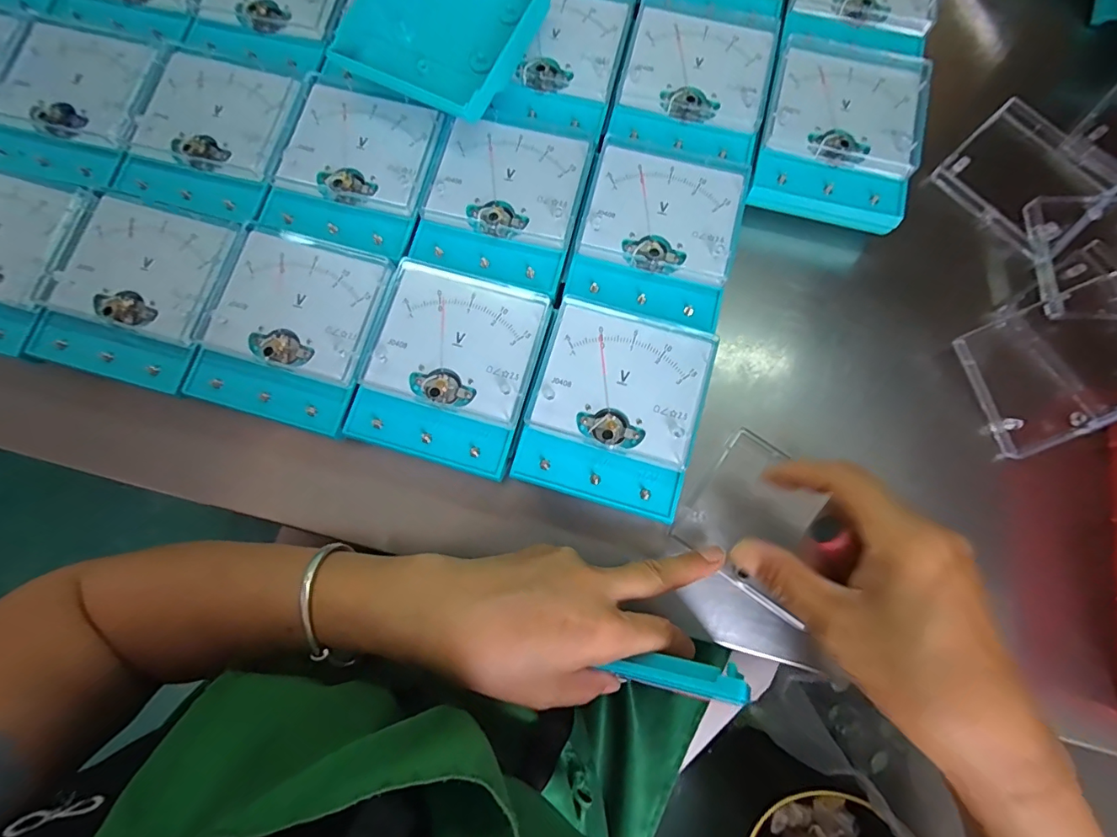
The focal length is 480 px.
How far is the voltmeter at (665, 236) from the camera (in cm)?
32.4
